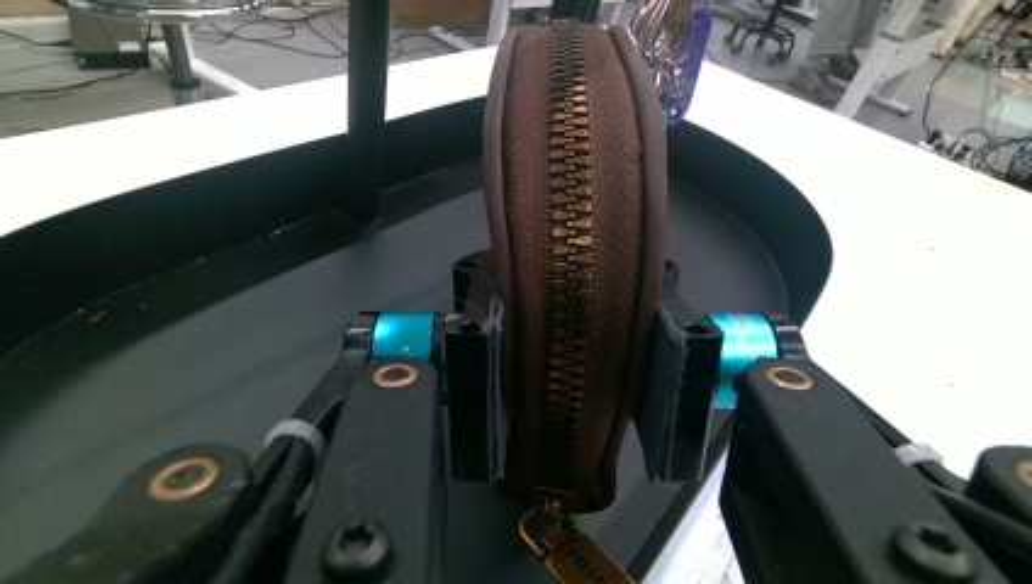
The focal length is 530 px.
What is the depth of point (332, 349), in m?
0.15
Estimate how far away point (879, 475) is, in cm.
5.4
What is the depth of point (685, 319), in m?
0.08
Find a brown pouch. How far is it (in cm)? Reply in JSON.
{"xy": [575, 127], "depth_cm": 8.0}
